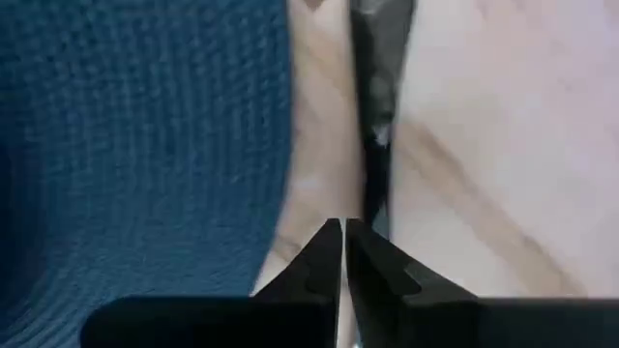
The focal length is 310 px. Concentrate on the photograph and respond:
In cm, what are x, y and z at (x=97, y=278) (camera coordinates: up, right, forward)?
(-4.2, -8.8, 12.8)

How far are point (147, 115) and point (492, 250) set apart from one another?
0.442 ft

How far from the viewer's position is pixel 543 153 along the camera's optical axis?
0.106m

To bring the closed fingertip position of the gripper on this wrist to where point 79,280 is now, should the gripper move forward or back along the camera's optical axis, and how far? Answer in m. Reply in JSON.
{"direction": "forward", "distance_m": 0.020}

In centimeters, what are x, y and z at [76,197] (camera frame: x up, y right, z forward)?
(-0.8, -8.6, 11.5)

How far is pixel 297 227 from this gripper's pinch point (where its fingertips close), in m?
0.018

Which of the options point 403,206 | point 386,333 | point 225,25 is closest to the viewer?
point 386,333

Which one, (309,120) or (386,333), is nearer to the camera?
(386,333)

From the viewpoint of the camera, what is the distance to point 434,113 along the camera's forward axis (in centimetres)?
10.2

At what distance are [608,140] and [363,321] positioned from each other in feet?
0.334

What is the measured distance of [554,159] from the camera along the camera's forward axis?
4.19 inches

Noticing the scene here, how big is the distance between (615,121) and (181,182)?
0.484 feet

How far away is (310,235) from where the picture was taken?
0.391ft

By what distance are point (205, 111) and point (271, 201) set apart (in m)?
0.038

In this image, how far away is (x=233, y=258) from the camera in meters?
0.122

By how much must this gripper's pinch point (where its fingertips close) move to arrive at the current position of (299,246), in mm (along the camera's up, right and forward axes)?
(-8, -15, 12)

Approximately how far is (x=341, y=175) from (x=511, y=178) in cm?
5.9

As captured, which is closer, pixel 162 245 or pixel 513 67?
pixel 513 67

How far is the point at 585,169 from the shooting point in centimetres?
10.7

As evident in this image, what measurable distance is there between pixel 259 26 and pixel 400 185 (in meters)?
0.070

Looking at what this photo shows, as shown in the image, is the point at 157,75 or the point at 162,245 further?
the point at 162,245

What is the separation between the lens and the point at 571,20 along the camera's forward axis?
0.301 ft

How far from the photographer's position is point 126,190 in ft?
0.373

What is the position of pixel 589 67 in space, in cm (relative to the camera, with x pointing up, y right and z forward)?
(3.4, 8.7, 9.6)

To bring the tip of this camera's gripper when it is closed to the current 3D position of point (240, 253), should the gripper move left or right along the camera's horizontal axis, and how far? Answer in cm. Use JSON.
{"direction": "left", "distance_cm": 3.7}

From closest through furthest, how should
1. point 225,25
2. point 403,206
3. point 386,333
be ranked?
point 386,333, point 225,25, point 403,206

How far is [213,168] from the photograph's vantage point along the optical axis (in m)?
0.109
